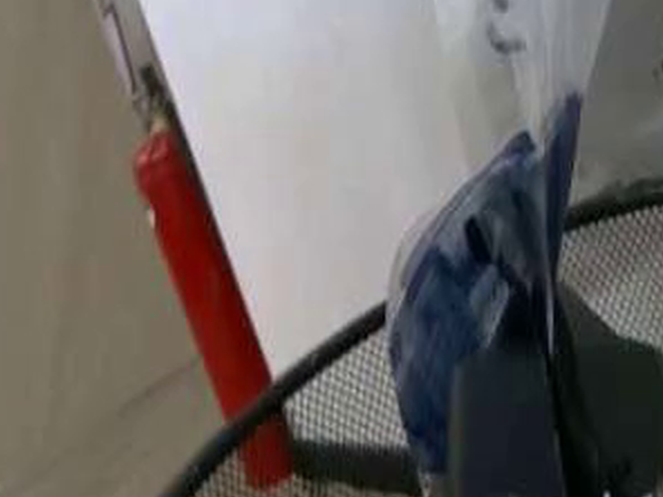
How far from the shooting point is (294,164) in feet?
2.818

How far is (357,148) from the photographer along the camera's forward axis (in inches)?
29.71

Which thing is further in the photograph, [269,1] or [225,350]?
[225,350]

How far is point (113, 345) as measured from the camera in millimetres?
2134

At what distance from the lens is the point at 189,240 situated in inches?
42.96

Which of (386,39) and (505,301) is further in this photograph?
(386,39)

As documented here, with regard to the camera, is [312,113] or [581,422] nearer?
[581,422]

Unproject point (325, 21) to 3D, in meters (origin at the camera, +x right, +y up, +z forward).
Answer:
(-0.002, 0.164, 0.733)

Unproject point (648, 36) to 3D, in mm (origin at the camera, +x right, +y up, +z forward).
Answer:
(187, 95, 412)

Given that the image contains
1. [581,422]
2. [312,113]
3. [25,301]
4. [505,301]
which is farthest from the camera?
[25,301]

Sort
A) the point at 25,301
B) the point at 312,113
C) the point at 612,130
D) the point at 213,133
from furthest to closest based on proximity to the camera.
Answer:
the point at 25,301
the point at 213,133
the point at 312,113
the point at 612,130

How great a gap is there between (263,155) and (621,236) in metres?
0.664

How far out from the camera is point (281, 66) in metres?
0.818

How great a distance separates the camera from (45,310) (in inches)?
81.18

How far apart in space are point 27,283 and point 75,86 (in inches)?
16.27

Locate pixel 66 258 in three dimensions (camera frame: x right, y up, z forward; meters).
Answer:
(-0.692, -0.027, 2.097)

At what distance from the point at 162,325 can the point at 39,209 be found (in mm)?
386

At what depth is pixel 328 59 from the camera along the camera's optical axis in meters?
0.748

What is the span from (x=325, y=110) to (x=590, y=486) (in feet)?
2.285

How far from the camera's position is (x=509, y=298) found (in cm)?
13.0

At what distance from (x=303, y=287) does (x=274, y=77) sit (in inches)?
7.90

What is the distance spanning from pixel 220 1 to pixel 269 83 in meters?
0.097

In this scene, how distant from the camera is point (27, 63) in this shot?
204.9 cm
